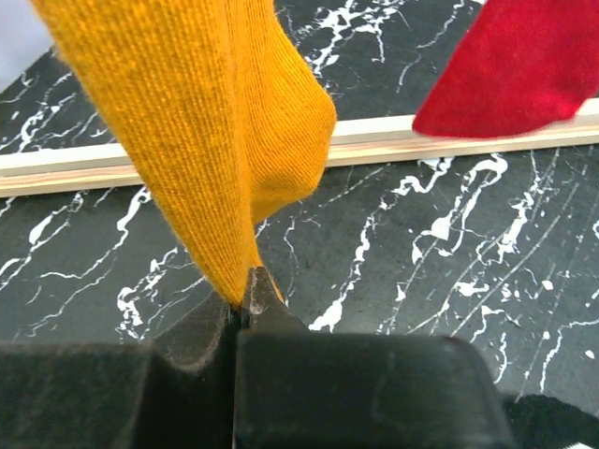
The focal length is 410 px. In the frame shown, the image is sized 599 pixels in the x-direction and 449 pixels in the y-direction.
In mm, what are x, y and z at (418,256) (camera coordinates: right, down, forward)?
(87, 24, 307)

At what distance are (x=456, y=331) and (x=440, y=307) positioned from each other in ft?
0.061

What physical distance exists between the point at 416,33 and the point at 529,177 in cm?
17.9

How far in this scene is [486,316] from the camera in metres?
0.288

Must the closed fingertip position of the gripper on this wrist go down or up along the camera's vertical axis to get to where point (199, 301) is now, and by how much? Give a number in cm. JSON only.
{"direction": "down", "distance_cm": 3.7}

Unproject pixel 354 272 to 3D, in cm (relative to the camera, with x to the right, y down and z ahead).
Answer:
(3.9, 3.5, 30.1)

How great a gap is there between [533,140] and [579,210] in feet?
0.207

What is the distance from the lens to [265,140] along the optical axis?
0.124 metres

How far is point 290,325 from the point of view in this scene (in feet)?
0.293

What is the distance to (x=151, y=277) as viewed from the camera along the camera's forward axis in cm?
29.8

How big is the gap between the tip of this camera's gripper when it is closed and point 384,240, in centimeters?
18.4

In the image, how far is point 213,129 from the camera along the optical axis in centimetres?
6.9

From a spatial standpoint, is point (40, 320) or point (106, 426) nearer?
point (106, 426)

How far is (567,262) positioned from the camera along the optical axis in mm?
306

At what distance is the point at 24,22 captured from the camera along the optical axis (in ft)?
1.275

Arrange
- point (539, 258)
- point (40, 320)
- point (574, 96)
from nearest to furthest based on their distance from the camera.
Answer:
point (574, 96), point (40, 320), point (539, 258)

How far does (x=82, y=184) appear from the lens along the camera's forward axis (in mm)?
322

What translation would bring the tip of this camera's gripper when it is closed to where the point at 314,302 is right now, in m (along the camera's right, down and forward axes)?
(0.031, 0.037, 0.143)

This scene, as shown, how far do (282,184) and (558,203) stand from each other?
27.3 centimetres

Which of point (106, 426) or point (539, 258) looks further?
point (539, 258)

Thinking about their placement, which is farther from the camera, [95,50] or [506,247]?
[506,247]

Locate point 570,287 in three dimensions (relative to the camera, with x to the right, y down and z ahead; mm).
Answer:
(188, 44, 298)

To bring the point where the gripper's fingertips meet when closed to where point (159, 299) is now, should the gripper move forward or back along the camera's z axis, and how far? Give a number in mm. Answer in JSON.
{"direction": "forward", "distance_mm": 143}

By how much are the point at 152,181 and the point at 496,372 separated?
10.80 inches

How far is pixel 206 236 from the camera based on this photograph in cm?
8.5

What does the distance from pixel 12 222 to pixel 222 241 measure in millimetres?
318

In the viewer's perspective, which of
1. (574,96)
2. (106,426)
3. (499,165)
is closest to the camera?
(106,426)
